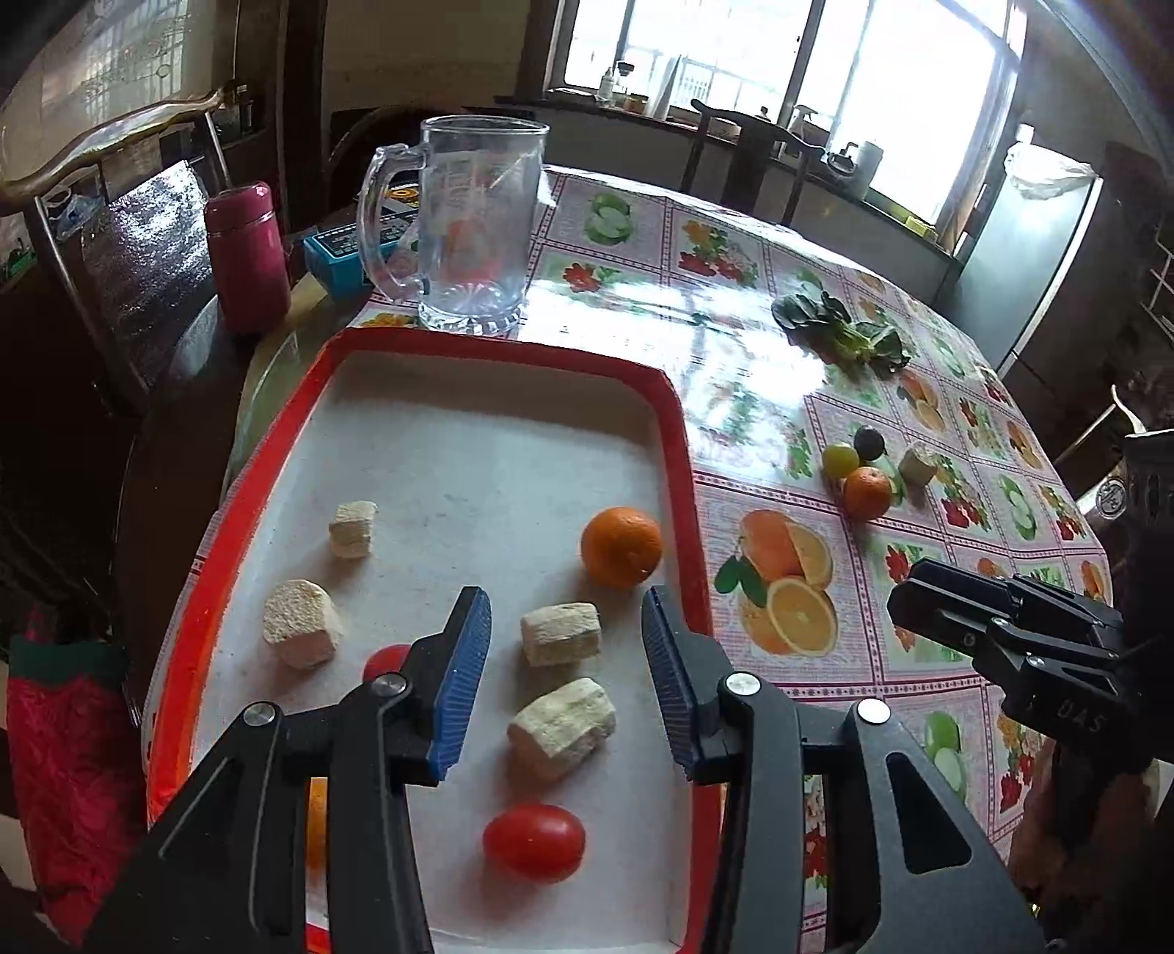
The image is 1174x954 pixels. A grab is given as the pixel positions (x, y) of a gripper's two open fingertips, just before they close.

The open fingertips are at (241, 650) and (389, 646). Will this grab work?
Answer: Yes

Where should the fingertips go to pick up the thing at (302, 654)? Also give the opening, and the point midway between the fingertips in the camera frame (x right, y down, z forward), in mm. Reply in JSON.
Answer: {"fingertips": [[267, 676], [351, 589]], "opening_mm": 54, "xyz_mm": [-104, 61, 155]}

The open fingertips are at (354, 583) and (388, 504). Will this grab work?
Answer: Yes

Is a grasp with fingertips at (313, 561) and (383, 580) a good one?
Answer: No

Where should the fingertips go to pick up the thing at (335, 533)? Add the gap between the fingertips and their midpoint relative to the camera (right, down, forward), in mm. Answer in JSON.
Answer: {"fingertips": [[313, 556], [404, 518]], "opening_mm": 47, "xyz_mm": [-92, 25, 188]}

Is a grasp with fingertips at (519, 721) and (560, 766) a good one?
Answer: No

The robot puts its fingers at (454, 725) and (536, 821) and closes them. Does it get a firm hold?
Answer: No

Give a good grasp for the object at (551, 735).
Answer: [[482, 695], [635, 757]]

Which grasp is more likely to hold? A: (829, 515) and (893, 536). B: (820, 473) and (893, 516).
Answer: B

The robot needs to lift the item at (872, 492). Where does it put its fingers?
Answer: [[823, 473], [893, 525]]

